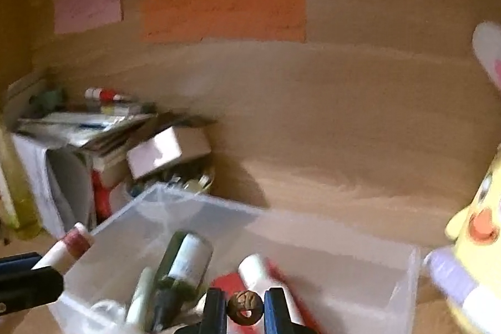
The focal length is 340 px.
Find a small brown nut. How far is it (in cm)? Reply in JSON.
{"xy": [244, 306], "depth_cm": 12.4}
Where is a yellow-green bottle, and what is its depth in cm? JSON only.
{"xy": [23, 218], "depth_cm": 39.0}
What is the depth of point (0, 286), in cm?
12.4
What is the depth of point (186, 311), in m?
0.281
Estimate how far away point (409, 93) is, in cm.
29.0
